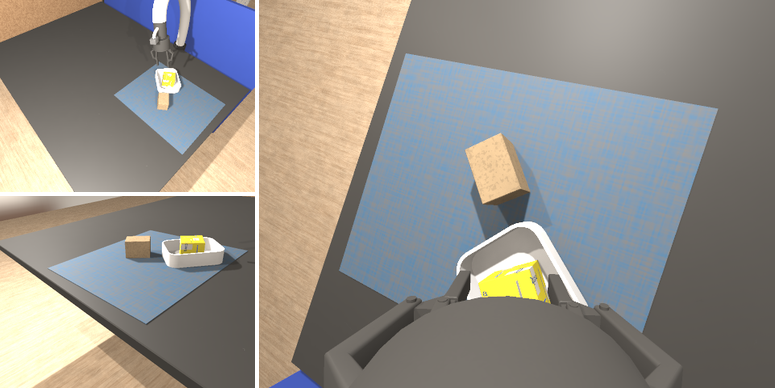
In terms of distance to the camera, which is greater: point (282, 65) or point (633, 18)?
point (282, 65)
Does the camera see point (433, 25) at a greater distance than point (679, 45)?
yes
depth of the box at (496, 171)
11.7 inches
What's the camera's distance to point (582, 8)?
13.3 inches
how far away is point (598, 5) from the camera in this shot
13.1 inches
Guess how far point (319, 358) is from the lens.
16.8 inches
